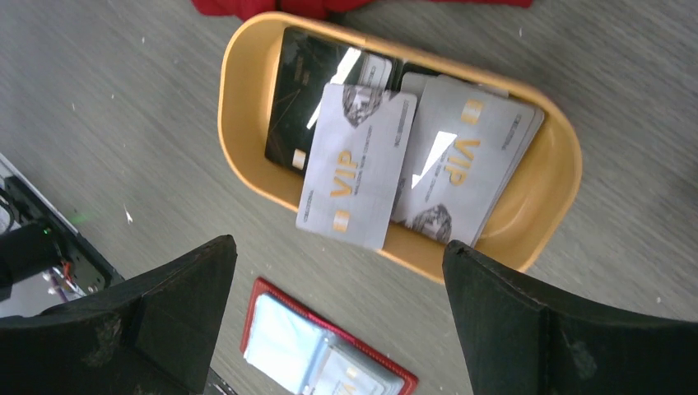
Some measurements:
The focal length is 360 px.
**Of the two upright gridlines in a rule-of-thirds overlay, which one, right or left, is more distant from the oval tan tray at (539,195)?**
left

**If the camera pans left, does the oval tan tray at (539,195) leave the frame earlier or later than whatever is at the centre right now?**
earlier

